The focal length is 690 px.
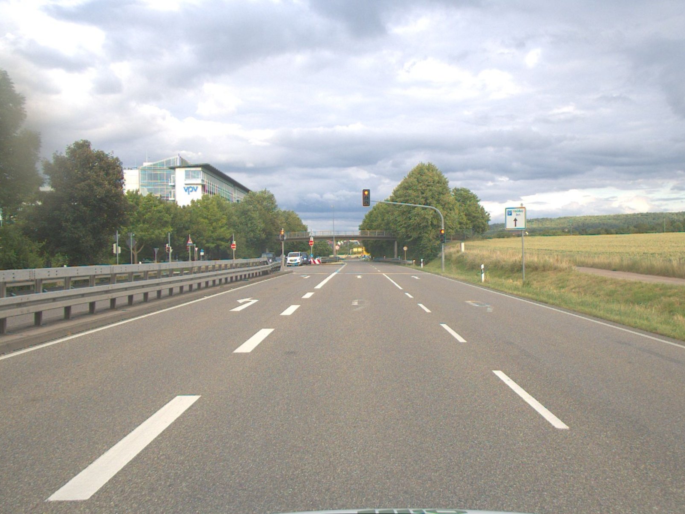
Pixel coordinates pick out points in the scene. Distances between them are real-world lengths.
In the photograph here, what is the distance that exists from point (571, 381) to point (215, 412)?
4.26 meters

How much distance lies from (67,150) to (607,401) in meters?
46.7

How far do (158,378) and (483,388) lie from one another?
3.89m

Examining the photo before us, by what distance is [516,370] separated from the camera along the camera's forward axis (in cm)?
896

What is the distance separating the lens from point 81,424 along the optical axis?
20.6ft

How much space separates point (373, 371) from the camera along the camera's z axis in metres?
8.80

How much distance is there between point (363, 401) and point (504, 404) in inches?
56.1

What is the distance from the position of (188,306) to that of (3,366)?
985 cm

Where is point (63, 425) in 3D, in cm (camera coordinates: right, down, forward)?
(-247, 142, 625)

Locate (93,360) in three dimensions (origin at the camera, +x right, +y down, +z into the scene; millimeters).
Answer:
(-3504, 1384, 9924)

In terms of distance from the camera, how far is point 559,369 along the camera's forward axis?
29.6ft

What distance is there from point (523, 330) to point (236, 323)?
6021 mm

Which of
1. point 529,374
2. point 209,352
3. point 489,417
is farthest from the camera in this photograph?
point 209,352

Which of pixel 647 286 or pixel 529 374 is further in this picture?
pixel 647 286

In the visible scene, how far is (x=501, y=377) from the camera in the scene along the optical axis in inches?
330

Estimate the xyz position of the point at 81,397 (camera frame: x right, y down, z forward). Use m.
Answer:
(-2.73, 1.40, 7.38)

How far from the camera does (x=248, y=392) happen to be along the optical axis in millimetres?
7574

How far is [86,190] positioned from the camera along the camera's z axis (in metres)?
45.7

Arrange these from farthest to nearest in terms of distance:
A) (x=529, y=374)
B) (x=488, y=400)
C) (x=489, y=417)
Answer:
(x=529, y=374), (x=488, y=400), (x=489, y=417)

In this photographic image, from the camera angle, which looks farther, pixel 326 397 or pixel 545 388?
pixel 545 388

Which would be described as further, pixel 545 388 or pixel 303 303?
pixel 303 303

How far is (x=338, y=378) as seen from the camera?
331 inches

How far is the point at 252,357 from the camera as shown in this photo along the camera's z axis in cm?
1001
